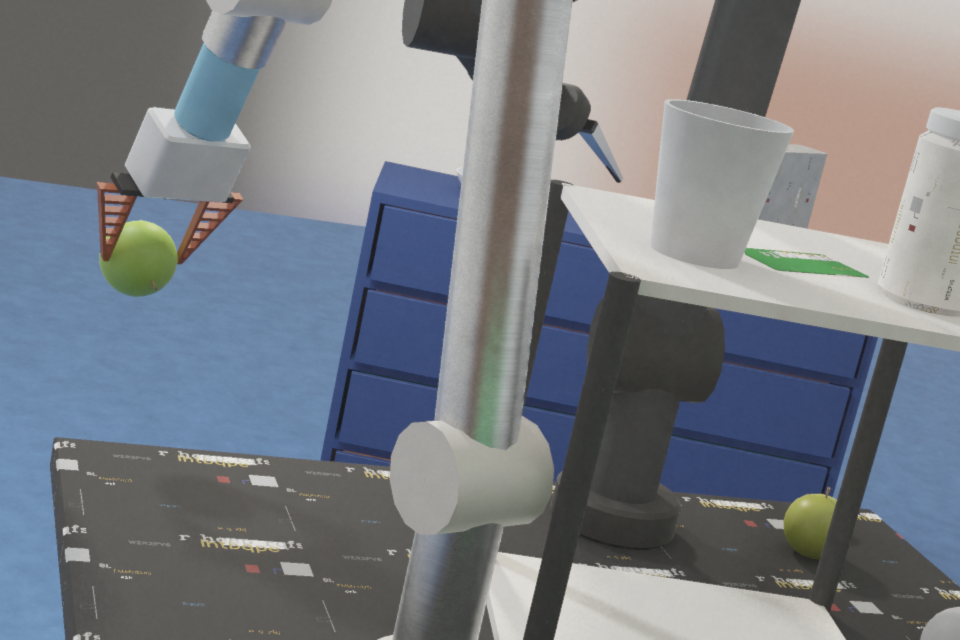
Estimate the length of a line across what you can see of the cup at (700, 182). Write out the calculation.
True size ~ 7.2 cm
Endpoints: (658, 172), (765, 199)
Apparent size = sqrt((765 - 658)**2 + (199 - 172)**2) = 110 px
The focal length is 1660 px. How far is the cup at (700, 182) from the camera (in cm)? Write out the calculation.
Depth = focal length * true size / apparent size = 1660 * 7.2 / 110 = 108.7 cm
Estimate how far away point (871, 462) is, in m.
1.366
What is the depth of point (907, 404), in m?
5.184
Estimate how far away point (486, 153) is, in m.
1.006
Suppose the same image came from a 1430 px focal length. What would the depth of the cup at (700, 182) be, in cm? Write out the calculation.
Depth = focal length * true size / apparent size = 1430 * 7.2 / 110 = 93.6 cm
